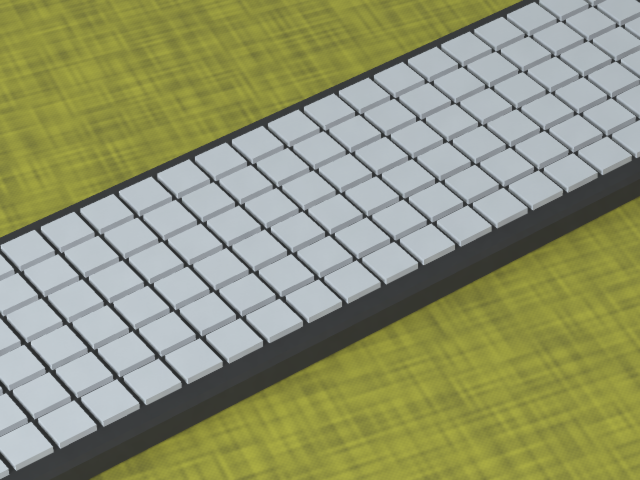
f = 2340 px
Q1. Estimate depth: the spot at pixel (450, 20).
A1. 1098 millimetres

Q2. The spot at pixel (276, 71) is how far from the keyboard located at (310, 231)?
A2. 133 millimetres

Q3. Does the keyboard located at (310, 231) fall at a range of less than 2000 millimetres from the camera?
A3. Yes

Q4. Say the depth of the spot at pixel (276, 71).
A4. 1071 millimetres

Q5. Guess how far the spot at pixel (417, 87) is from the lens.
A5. 1036 millimetres

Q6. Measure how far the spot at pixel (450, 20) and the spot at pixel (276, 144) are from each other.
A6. 138 millimetres

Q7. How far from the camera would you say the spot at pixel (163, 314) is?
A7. 928 millimetres

